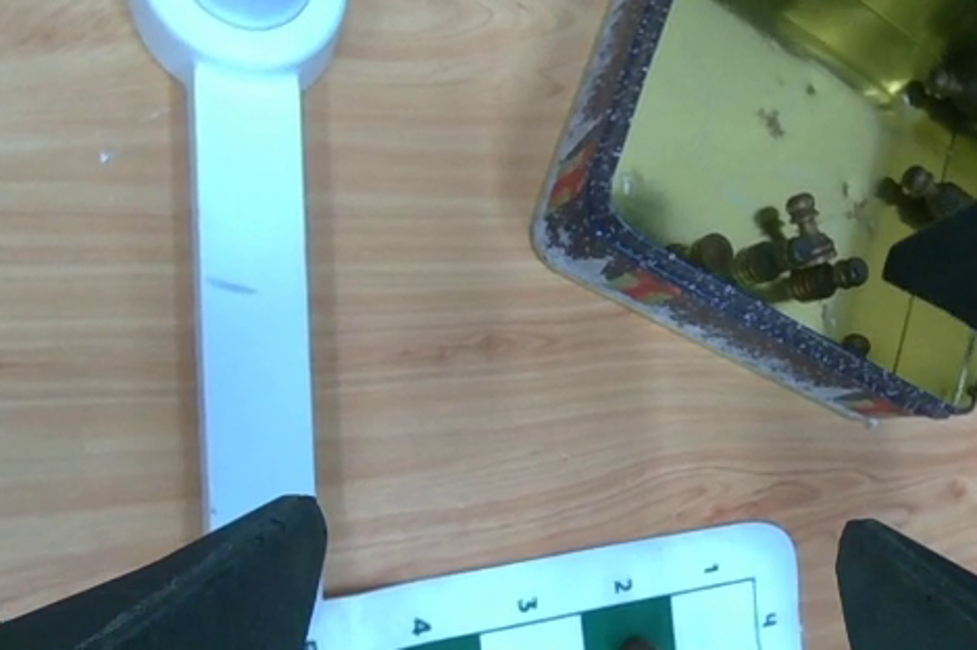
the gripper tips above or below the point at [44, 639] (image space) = above
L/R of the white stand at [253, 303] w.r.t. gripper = left
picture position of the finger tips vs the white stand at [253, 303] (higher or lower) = lower
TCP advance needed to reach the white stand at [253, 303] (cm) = 10.3
